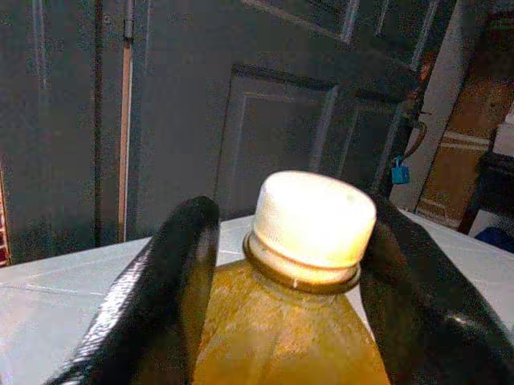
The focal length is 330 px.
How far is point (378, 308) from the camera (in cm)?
7.8
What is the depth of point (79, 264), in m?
0.340
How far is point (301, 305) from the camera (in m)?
0.081
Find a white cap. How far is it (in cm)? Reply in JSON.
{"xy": [315, 215], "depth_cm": 7.0}
